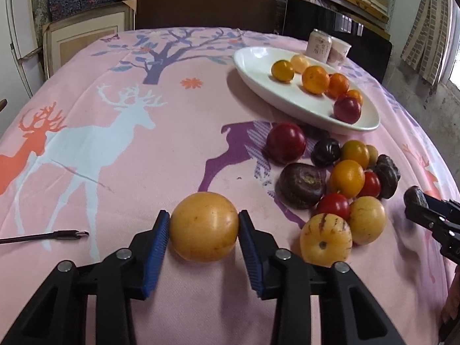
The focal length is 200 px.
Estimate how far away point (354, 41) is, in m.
1.26
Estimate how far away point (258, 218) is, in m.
0.15
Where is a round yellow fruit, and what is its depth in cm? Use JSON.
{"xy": [205, 226], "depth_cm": 10.4}
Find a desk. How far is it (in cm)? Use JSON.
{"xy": [140, 160], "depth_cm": 17.7}
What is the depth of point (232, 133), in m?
0.21
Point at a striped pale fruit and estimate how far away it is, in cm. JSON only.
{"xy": [326, 239], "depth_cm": 10.5}
